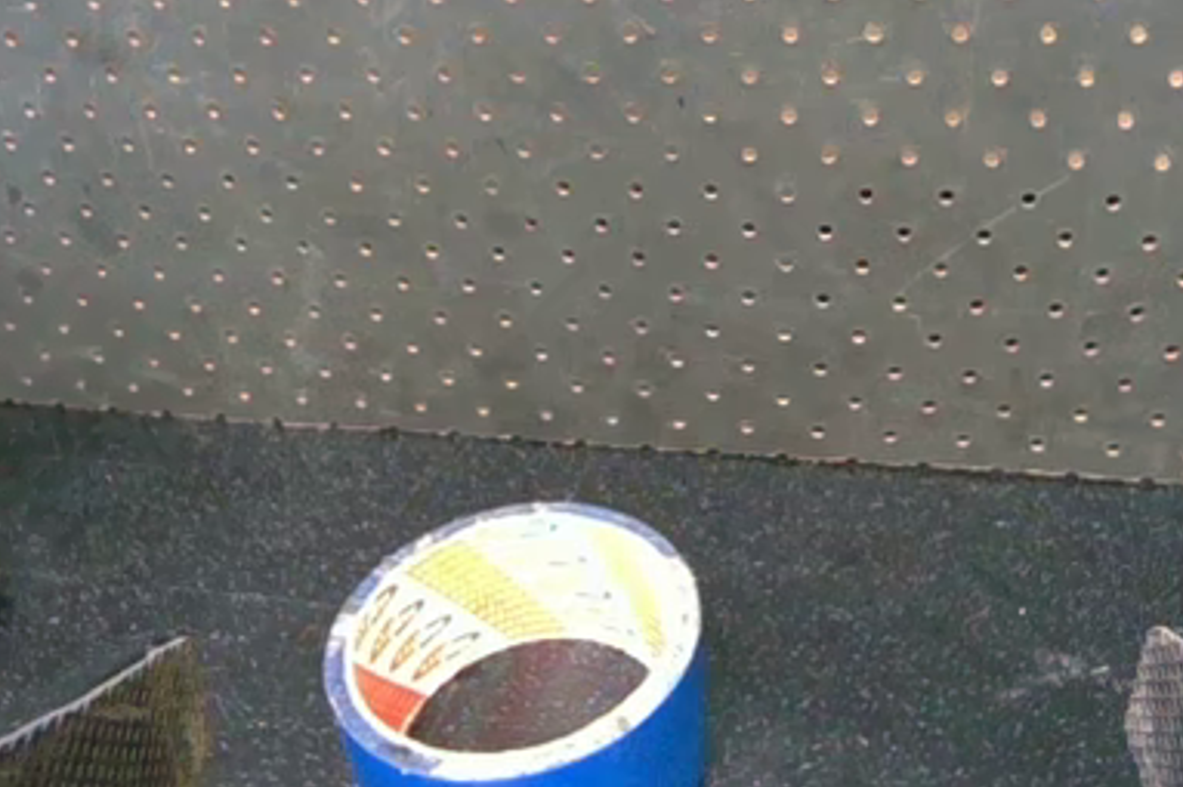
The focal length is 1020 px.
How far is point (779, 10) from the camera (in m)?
0.312
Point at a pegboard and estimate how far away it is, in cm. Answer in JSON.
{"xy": [1039, 128], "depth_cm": 31.2}
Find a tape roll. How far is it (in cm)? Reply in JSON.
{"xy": [511, 655], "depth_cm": 30.3}
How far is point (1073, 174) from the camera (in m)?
0.316
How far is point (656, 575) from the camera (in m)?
0.268
